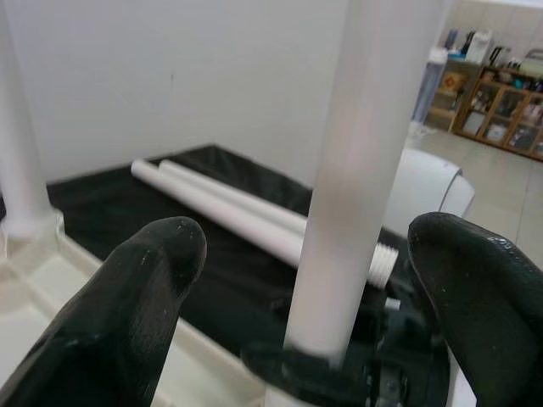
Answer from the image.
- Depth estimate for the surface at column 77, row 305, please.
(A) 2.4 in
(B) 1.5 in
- A
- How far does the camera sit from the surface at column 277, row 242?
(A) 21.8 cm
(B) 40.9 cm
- B
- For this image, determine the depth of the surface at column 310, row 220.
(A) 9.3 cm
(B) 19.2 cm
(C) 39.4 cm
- B
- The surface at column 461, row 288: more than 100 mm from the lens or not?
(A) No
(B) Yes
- A
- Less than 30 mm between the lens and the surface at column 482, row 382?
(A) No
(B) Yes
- A
